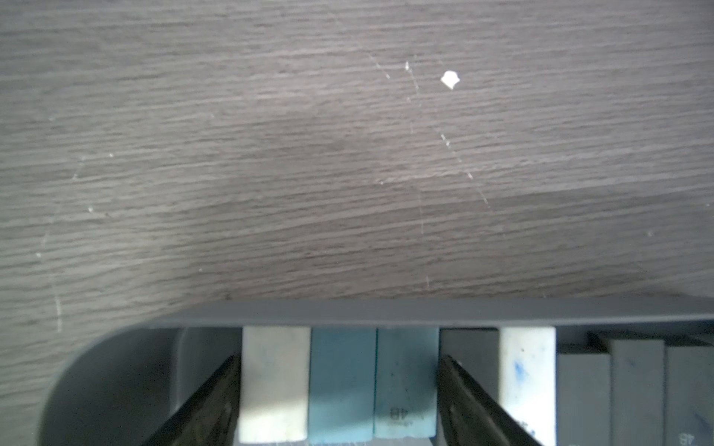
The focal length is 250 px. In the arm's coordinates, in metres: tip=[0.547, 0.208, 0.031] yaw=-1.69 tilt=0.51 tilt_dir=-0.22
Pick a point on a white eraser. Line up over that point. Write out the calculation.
White eraser: pixel (274, 382)
Where the gripper would land: (347, 366)
Offset right in the image ≈ -0.024 m
Offset up in the image ≈ 0.002 m
Image right, in the arm's axes = (cos(yaw), sin(yaw)) = (cos(-1.69), sin(-1.69)) = (-0.119, -0.993)
Image up, in the arm's axes = (-sin(yaw), cos(yaw)) = (0.993, -0.119)
Move = offset right × image right + offset up × image up = -0.024 × (-0.119, -0.993) + 0.002 × (0.993, -0.119) = (0.005, 0.024) m
New position = tip + move = (0.547, 0.208) + (0.005, 0.024) = (0.552, 0.232) m
Length of the move = √(0.005² + 0.024²) = 0.025 m
Lined up already (within 0.02 m)? 0.025 ≥ 0.02, so no
